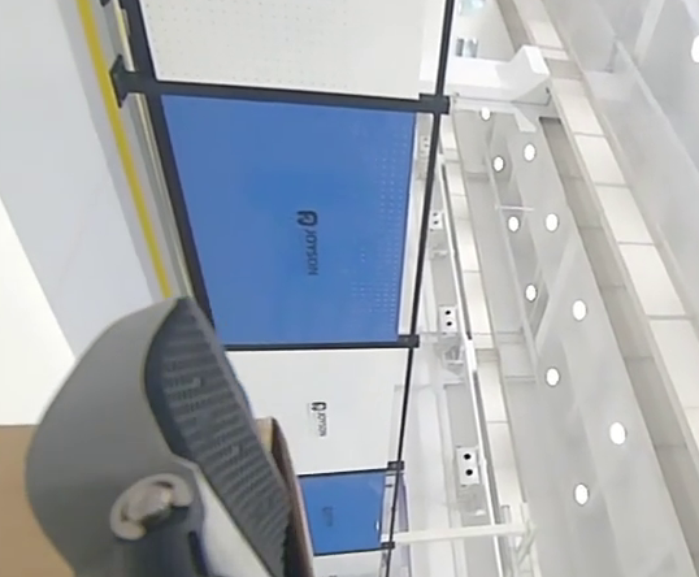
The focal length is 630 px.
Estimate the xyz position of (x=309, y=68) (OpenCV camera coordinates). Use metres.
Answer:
(-0.134, -0.786, 2.344)

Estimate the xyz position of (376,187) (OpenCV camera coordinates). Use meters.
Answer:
(0.116, -0.422, 2.678)

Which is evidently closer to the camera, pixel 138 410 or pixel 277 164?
pixel 138 410

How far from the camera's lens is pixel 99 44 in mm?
2294

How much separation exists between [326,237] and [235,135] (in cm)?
57.2

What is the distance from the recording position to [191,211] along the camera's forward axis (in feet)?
9.297

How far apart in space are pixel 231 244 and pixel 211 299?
372 mm

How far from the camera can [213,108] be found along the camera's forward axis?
8.196 ft

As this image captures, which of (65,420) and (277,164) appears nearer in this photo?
(65,420)

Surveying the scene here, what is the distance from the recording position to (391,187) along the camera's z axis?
267.3 cm

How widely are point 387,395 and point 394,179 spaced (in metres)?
1.487

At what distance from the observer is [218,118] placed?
2.525 m

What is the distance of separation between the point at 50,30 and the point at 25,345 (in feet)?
5.966

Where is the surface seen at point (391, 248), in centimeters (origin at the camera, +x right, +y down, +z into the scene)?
(19.6, -18.2, 289.8)

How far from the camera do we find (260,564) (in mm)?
96

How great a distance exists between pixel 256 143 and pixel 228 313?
987 mm

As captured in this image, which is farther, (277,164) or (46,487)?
(277,164)

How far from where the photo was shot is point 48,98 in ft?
6.486

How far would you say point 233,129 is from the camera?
2.549 meters

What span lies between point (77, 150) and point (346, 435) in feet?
7.776

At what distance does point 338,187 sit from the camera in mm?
2692
